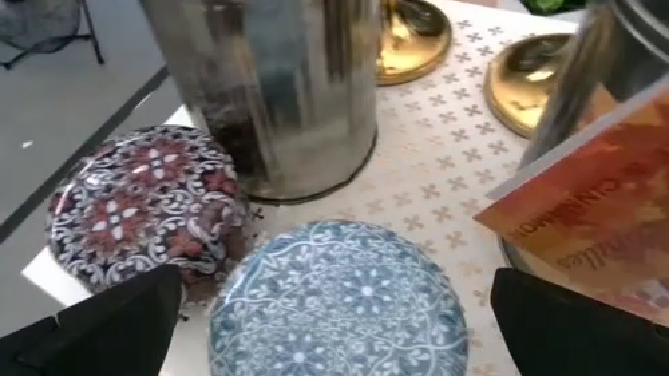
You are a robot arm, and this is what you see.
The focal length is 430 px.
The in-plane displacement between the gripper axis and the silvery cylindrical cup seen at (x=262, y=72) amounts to 0.8 inches to the left and 2.0 inches up.
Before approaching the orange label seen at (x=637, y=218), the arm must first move 2.2 inches to the right and 1.0 inches up.
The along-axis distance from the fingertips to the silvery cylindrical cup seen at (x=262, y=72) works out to 1.4 inches.
